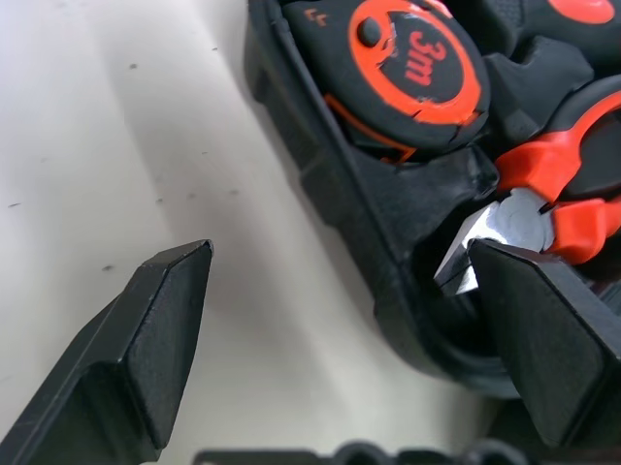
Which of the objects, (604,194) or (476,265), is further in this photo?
(604,194)

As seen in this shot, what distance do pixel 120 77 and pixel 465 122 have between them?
10.5 centimetres

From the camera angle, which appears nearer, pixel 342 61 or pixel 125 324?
pixel 125 324

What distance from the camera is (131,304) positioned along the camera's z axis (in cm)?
6.7

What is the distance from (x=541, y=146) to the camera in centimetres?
12.2

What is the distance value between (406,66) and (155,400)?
0.347 feet

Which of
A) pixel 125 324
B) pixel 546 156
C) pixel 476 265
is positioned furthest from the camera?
pixel 546 156

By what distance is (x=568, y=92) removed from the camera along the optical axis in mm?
135

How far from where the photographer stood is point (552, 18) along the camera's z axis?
0.471ft

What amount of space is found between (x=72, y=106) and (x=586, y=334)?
5.23 inches

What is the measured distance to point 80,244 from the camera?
0.324 ft

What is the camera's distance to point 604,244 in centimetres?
12.9

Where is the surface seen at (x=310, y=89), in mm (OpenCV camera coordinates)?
(0, -38, 100)

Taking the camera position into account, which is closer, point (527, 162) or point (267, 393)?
point (267, 393)

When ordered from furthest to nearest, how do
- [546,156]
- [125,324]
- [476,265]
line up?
[546,156], [476,265], [125,324]

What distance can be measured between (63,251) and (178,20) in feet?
0.275

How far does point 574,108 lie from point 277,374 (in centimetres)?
13.0

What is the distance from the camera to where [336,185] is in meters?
0.103

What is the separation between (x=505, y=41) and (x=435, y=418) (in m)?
0.131

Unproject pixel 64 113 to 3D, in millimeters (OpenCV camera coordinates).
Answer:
(-69, -34, 107)

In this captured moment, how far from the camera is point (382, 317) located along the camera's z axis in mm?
104

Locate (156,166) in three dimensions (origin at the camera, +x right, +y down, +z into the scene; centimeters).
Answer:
(-4.4, -2.0, 11.1)

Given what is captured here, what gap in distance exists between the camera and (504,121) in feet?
0.407
